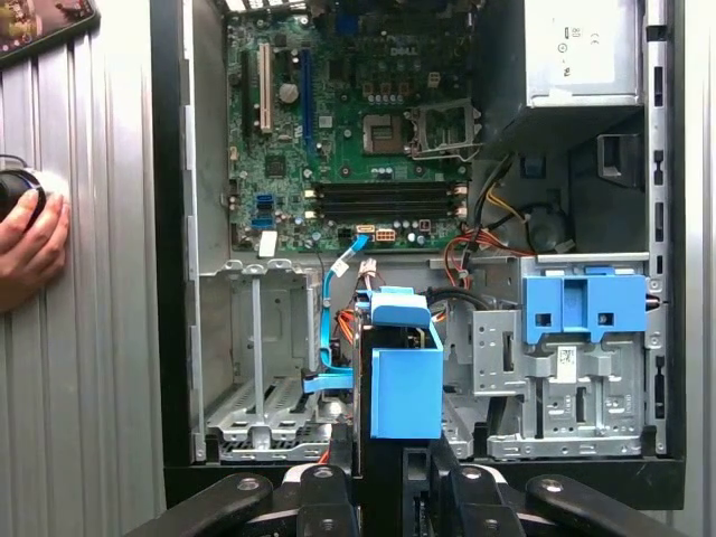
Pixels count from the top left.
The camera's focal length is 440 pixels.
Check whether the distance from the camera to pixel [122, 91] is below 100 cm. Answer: yes
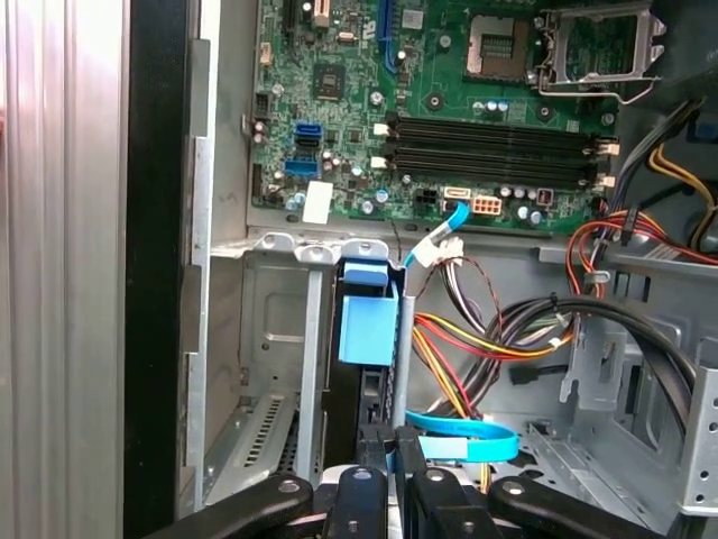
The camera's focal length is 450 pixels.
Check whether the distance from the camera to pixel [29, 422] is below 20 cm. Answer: no
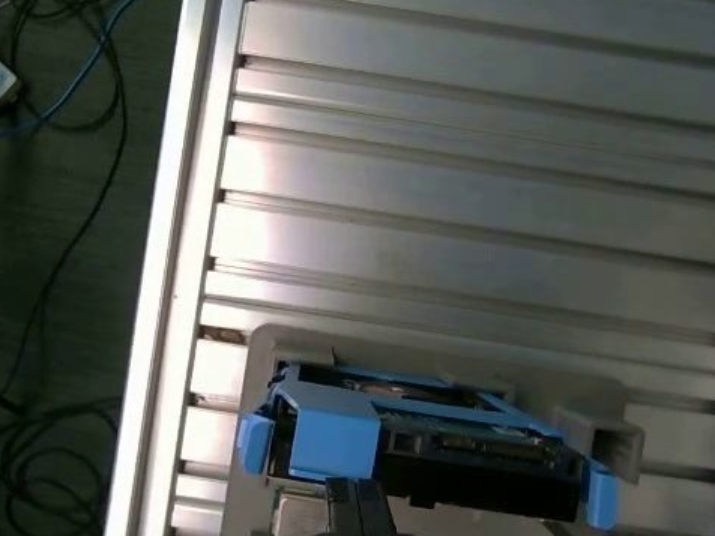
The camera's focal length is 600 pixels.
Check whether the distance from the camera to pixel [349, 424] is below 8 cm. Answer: no
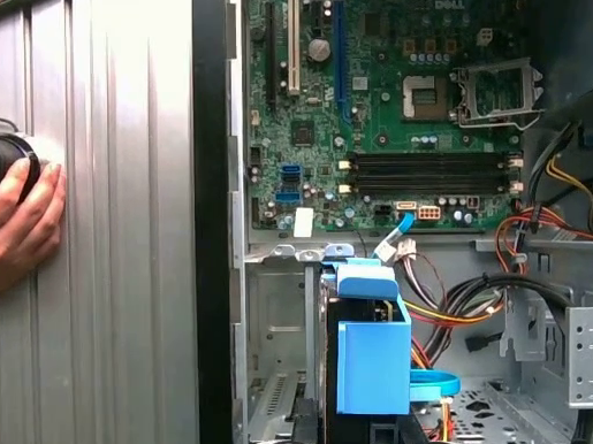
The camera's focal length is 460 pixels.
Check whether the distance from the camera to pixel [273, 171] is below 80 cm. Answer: yes
